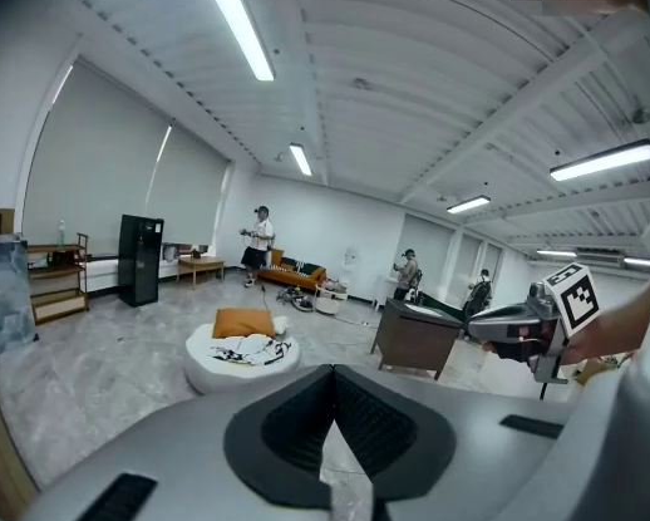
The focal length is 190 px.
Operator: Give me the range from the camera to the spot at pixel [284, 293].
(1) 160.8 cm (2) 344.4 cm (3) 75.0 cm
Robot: 2
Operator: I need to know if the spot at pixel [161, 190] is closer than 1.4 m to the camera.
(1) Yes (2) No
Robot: 2
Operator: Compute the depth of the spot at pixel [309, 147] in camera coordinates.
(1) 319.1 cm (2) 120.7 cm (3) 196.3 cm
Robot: 1
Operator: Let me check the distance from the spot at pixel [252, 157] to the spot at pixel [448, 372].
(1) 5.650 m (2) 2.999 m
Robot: 1
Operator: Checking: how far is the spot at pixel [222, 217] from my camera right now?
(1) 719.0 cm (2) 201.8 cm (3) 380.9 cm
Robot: 3
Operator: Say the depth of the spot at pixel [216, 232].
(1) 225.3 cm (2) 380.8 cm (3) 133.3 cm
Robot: 2
